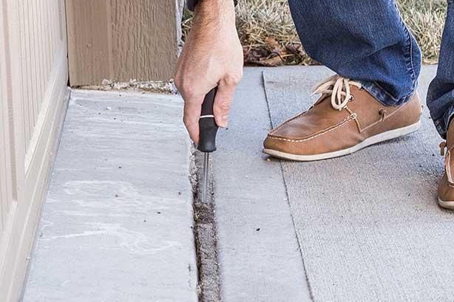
What is the true 3D distance from the metal tool shaft at (205,179) to the brown leather boat shoe at (341,122)? About 0.36 m.
How far away does the metal tool shaft sit from the point where this was shot? About 1.97 m.
How far away from the viewer does the brown leather boat shoe at (341,122) sit? About 2.24 m.
